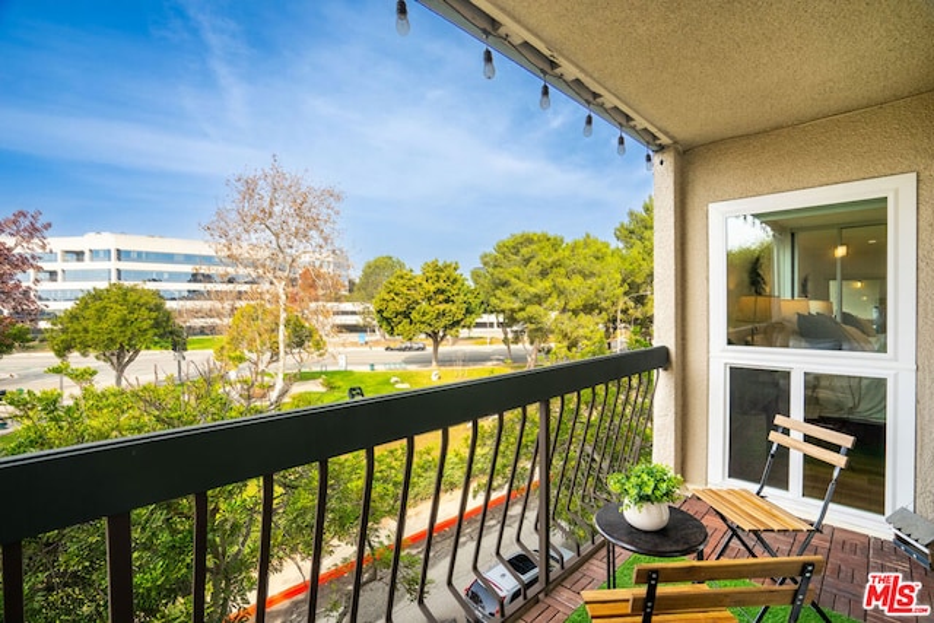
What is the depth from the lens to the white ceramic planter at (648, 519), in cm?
177.4
